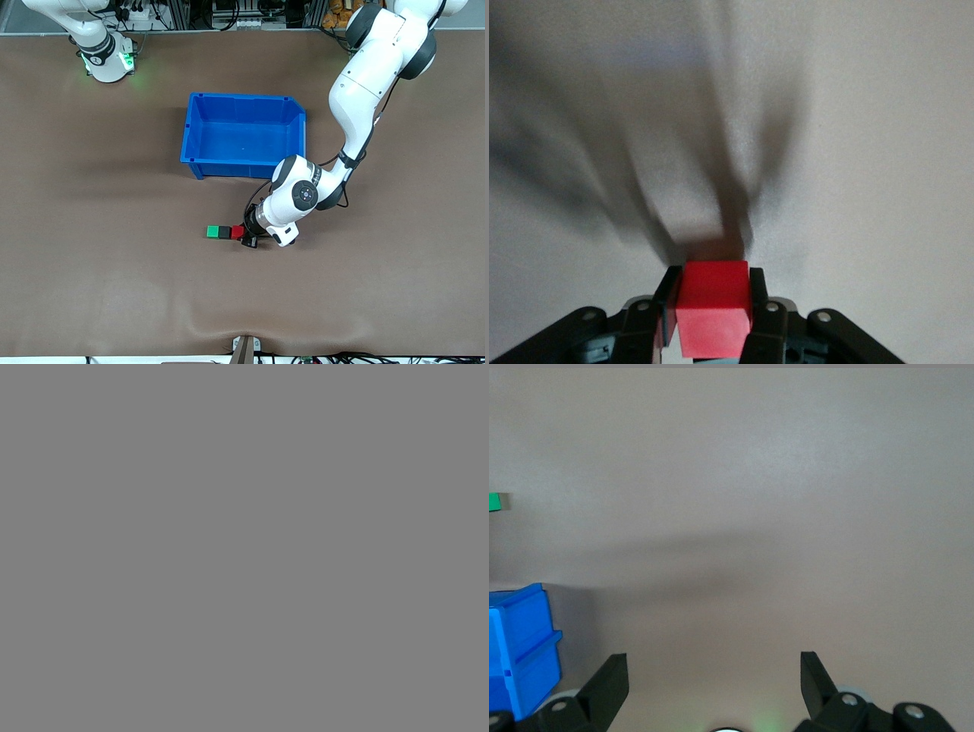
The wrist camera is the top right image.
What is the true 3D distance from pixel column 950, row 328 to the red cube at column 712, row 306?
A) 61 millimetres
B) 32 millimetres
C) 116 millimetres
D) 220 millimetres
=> D
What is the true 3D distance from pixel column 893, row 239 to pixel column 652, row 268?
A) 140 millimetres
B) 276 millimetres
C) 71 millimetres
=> A
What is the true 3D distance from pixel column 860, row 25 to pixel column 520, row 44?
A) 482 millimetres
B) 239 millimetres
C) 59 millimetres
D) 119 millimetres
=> D
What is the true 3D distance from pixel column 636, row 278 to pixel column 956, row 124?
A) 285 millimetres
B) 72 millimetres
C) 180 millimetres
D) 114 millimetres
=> C
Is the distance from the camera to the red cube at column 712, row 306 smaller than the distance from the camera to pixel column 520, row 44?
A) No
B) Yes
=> A
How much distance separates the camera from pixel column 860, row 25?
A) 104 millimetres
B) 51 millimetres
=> A
